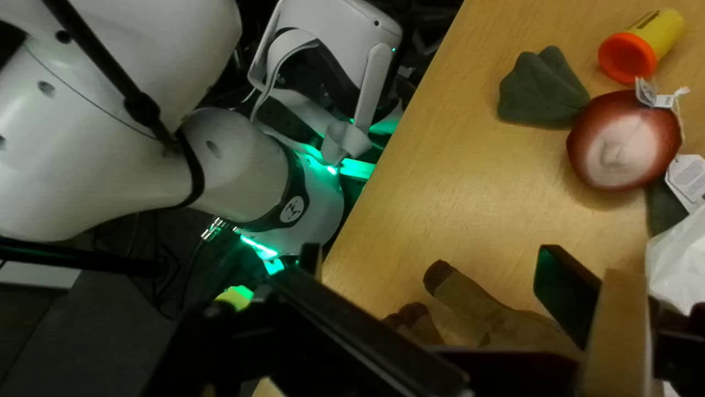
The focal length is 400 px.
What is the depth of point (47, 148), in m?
0.262
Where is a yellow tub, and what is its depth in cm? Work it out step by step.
Pixel: (660, 34)
Opposite edges: (631, 26), (656, 68)
Apparent span = √((656 - 631)² + (68 - 26)²) = 49 px
True span ≈ 4.4 cm
Depth = focal length · true span / apparent span = 400 · 4.4 / 49 = 35.9 cm
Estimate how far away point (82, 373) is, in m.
1.730
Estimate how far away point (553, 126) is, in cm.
40.1
